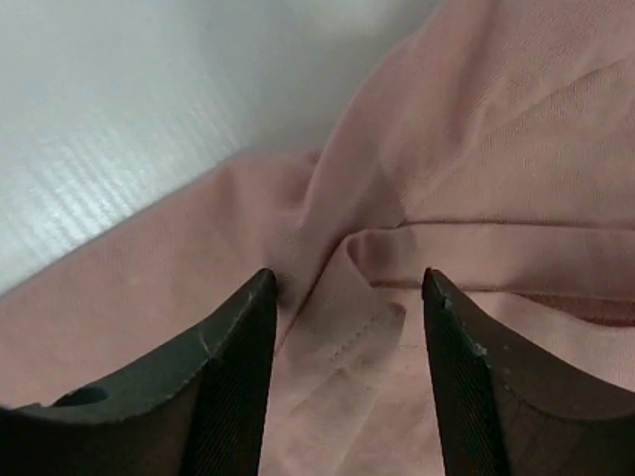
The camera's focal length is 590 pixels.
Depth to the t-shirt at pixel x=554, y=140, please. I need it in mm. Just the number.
154
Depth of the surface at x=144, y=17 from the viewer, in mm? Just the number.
144
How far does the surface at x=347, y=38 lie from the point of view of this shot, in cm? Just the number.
14.9
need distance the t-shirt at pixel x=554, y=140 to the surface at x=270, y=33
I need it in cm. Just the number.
8.0
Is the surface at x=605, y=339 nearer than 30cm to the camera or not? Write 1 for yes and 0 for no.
1
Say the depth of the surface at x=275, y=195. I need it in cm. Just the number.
15.6
